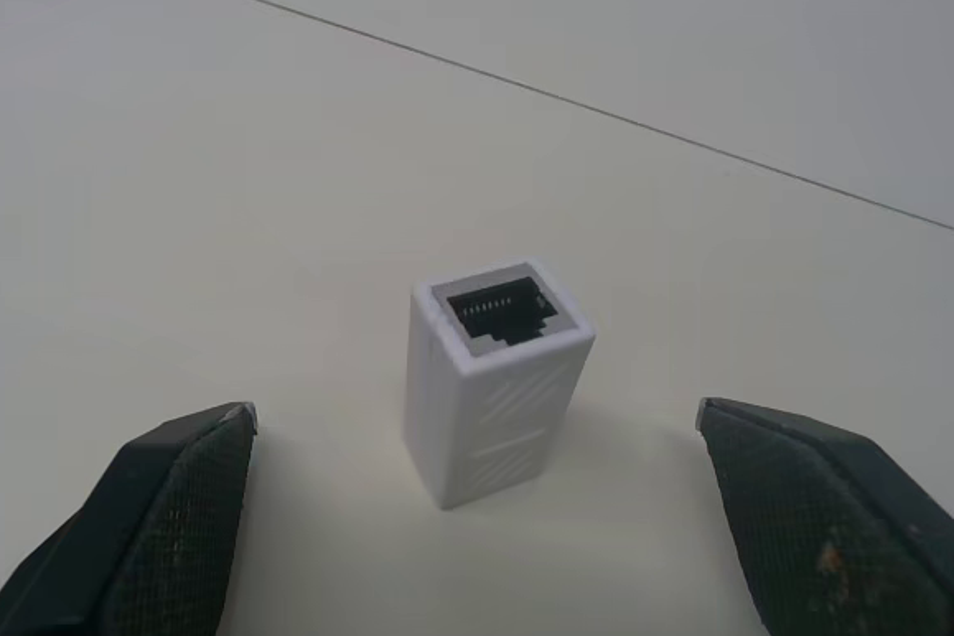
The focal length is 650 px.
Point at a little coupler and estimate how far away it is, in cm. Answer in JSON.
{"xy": [495, 381], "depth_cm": 8.5}
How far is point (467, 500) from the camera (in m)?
0.107
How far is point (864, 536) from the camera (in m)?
0.062
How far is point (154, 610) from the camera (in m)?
0.063
